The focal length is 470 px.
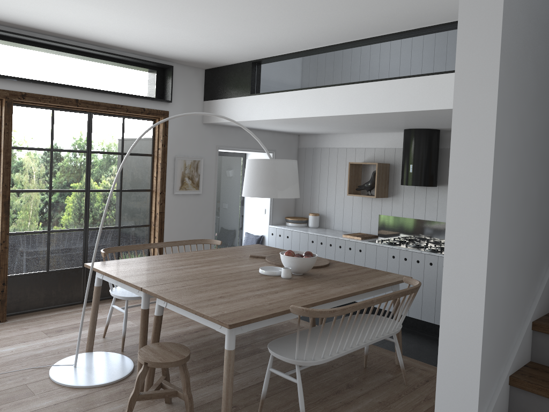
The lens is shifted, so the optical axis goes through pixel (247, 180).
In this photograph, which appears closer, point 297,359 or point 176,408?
point 297,359

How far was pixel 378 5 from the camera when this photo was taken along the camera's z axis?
349 cm

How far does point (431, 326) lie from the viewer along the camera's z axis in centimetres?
524

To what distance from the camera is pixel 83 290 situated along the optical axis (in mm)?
5313

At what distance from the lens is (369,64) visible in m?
4.42

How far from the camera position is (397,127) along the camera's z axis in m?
5.53

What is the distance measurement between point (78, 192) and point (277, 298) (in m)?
2.98

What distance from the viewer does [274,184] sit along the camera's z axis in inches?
137

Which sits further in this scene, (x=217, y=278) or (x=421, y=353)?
(x=421, y=353)

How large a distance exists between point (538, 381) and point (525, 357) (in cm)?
18

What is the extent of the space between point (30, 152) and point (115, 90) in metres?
1.17

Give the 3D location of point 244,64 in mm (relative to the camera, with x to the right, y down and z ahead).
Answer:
(-33, -1368, 5568)

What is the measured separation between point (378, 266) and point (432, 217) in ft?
3.00

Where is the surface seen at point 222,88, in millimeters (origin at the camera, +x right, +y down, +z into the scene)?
(-312, -1143, 5866)

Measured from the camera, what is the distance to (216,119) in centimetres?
594

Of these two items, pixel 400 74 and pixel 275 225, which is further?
pixel 275 225

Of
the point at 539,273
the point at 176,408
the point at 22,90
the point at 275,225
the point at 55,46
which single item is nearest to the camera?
the point at 539,273

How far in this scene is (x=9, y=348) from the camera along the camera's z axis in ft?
13.1

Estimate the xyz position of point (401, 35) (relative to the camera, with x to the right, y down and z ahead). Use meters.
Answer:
(1.34, -1.27, 4.14)

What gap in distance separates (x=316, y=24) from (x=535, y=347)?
113 inches

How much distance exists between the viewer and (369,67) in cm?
442

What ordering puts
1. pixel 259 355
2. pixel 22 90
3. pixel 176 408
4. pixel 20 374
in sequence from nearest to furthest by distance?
pixel 176 408, pixel 20 374, pixel 259 355, pixel 22 90

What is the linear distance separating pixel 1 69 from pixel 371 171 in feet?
15.1
